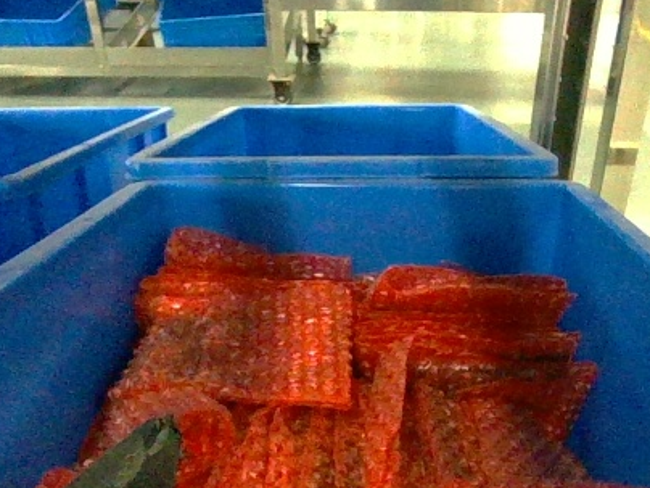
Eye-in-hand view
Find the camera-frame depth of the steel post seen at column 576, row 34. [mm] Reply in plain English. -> About 726 mm from the camera.
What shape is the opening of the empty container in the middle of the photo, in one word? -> Rectangular
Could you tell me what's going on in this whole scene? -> A blue plastic bin in the foreground holds a pile of red bubble-wrap pouches, with a dark gripper tip poking in at the lower left. More blue bins stand behind it and to the left. In the background there are metal frames, some on caster wheels, over a shiny pale floor.
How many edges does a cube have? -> Twelve edges
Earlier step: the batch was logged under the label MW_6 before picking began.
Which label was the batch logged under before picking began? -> The batch was logged under the label MW_6.
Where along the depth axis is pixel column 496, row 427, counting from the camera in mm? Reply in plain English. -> Roughly 358 mm.
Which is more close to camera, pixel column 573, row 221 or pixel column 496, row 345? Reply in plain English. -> Going with pixel column 496, row 345.
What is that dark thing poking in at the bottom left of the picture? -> It looks like the tip of the gripper holding the camera.
